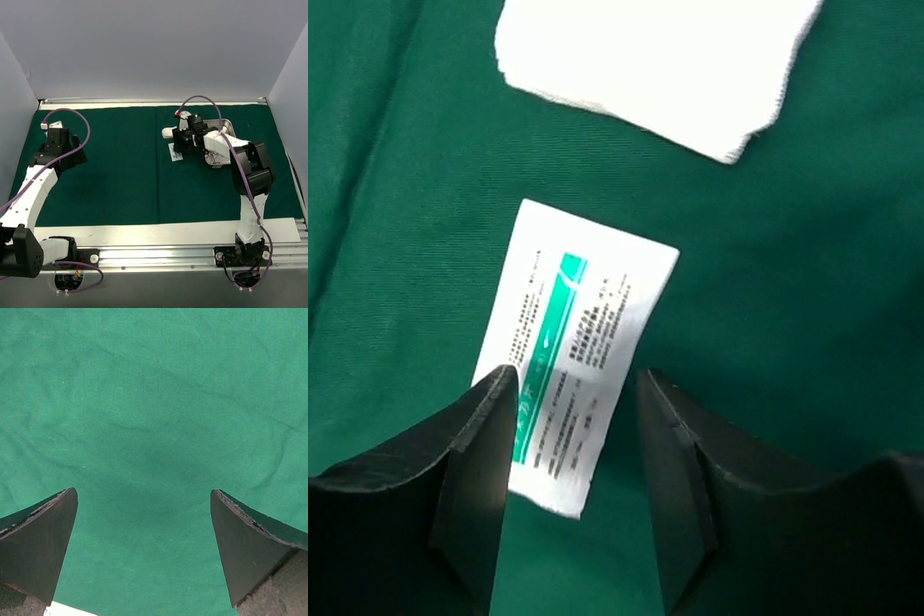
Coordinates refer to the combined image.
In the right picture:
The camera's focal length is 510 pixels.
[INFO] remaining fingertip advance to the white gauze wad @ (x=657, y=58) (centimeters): 5.1
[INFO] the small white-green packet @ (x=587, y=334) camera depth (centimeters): 15.5
